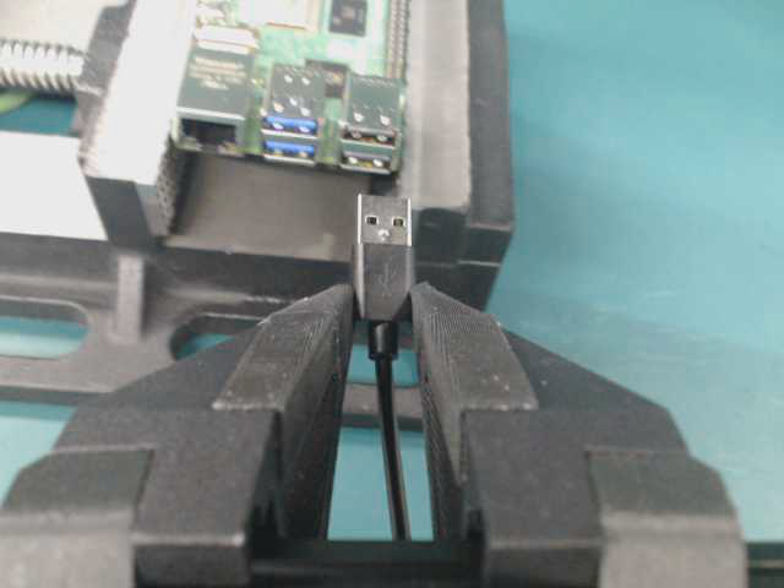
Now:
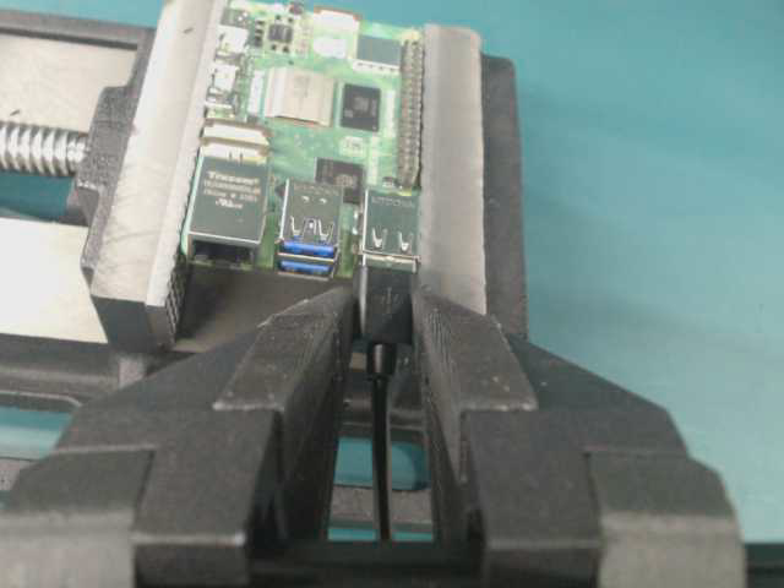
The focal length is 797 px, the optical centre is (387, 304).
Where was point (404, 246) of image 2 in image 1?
[385, 121]
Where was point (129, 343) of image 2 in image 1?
[126, 238]
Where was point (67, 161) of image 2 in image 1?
[69, 75]
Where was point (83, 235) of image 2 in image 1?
[83, 145]
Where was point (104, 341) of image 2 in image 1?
[103, 237]
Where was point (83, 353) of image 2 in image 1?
[83, 254]
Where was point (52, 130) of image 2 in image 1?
[52, 46]
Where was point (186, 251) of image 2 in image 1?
[176, 136]
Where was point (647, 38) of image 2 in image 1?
out of view
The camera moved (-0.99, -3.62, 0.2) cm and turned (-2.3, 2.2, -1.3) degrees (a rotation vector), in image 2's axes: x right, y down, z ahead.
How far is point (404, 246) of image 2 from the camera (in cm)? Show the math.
Same point in image 1: (385, 121)
Lens distortion: small
Corrected for the turn = (385, 121) rotated by (2.3, -2.2, 1.3) degrees = (359, 86)
Shift in y = 86 - 246 = -160 px
Pixels from centre = 86 - 304 = -218 px
Depth = (focal length * move down - pixels from centre * move ahead) / shift = (797 * (-3.62) - (-218) * 0.2) / (-160) = (-2885.14 - (-43.6)) / (-160) = -2841.54 / (-160) = 17.8 cm
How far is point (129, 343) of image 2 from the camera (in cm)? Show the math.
Same point in image 1: (126, 238)
Lens distortion: small
Corrected for the turn = (126, 238) rotated by (2.3, -2.2, 1.3) degrees = (92, 198)
Shift in y = 198 - 343 = -145 px
Pixels from centre = 198 - 304 = -106 px
Depth = (focal length * move down - pixels from centre * move ahead) / shift = (797 * (-3.62) - (-106) * 0.2) / (-145) = (-2885.14 - (-21.2)) / (-145) = -2863.94 / (-145) = 19.8 cm
